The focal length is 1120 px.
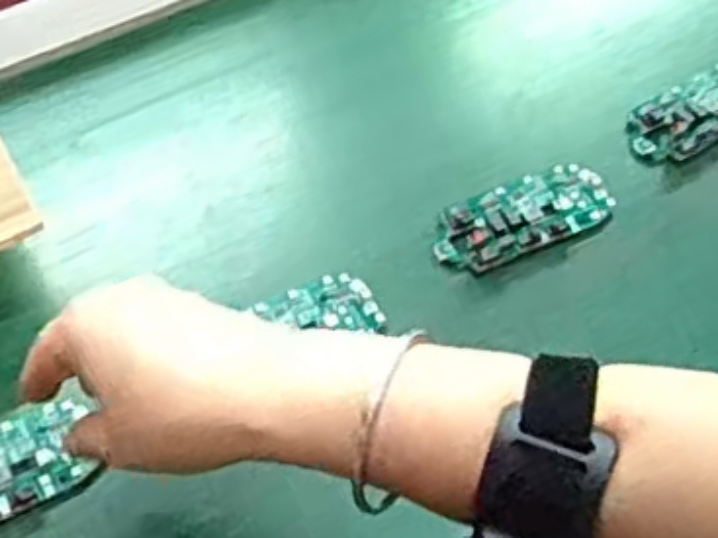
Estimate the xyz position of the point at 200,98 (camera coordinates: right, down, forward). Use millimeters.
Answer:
(-92, -99, 659)

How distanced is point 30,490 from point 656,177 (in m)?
0.364

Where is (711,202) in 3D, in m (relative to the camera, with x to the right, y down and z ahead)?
(0.193, -0.036, 0.604)

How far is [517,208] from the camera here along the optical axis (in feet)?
1.919

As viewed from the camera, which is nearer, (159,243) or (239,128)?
(159,243)

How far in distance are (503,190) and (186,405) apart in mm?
278

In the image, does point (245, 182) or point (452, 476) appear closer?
point (452, 476)

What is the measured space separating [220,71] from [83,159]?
106 mm

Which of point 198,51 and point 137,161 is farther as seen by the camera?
point 198,51

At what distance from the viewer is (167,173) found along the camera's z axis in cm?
61.8

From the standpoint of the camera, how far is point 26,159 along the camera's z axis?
0.620m

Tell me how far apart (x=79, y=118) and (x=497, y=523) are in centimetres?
39.3

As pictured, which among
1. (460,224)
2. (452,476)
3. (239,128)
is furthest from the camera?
(239,128)

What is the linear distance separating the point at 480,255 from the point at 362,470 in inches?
9.11

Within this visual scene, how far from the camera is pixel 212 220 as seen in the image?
1.963 feet

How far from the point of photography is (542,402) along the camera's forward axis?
0.334 meters

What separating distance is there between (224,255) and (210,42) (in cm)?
17.0

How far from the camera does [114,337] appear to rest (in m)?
0.393

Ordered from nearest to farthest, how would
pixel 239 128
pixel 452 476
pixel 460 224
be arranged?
pixel 452 476 < pixel 460 224 < pixel 239 128

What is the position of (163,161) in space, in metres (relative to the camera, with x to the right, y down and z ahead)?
(-0.108, -0.059, 0.624)

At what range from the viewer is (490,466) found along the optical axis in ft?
1.100

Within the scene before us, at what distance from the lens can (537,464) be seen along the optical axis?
328mm

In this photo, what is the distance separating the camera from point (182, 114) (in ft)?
2.126
